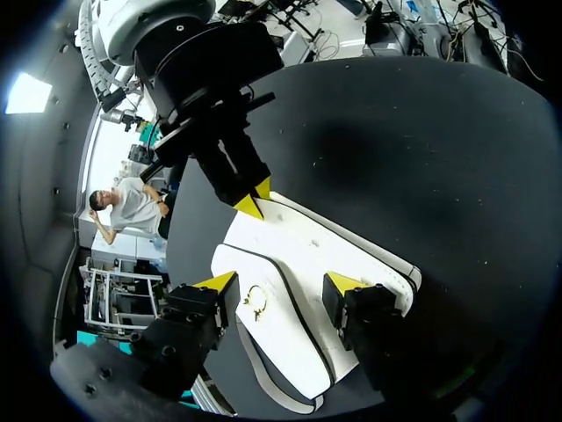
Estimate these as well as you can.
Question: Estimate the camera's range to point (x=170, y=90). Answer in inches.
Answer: ~3.2 in

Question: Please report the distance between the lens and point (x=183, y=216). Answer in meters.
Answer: ~0.508 m

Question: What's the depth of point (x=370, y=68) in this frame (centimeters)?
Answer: ~15.5 cm

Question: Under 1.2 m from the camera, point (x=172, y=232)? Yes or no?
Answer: yes

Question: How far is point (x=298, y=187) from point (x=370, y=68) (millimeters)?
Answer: ~176 mm

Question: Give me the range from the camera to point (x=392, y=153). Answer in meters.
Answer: ~0.135 m

